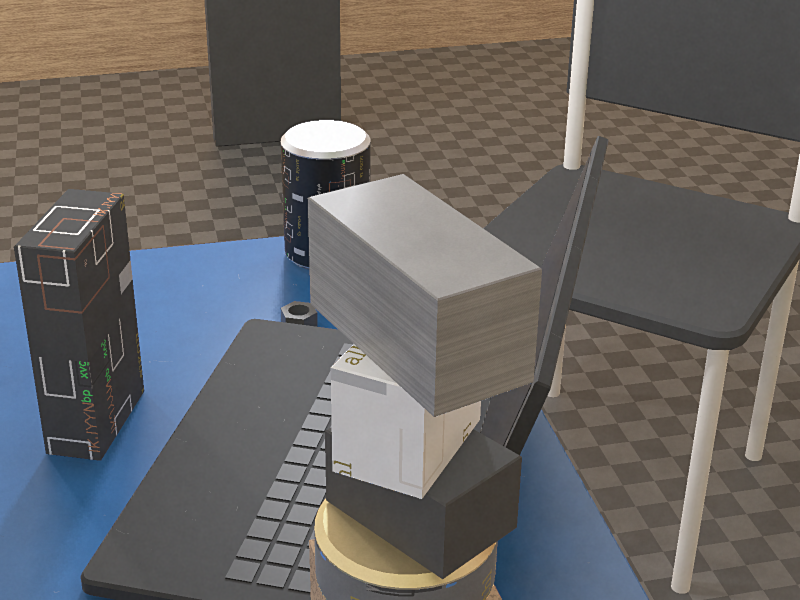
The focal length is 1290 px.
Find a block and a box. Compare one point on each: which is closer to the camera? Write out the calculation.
Block: pixel (424, 292), depth: about 48.0 cm
Box: pixel (81, 321), depth: about 80.8 cm
Depths: 48.0 < 80.8
Closer: block
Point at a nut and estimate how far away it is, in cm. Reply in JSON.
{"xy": [299, 314], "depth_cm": 102.2}
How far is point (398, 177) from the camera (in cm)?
56.4
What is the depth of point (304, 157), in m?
1.039
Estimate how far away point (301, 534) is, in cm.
78.1
